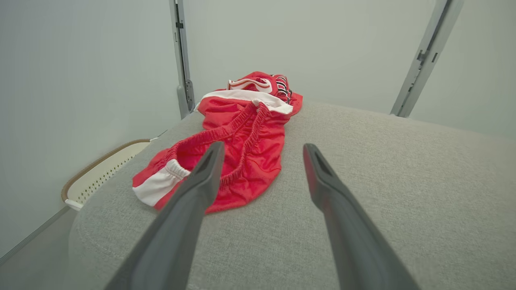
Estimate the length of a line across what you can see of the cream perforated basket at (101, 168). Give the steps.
Actual size: about 26.8 cm
Edge pixels: (65, 203), (130, 141)
Apparent size = sqrt((130 - 65)^2 + (203 - 141)^2) = 90 px
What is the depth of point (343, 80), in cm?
82.9
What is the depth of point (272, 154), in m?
0.29
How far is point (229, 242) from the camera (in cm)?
20.8
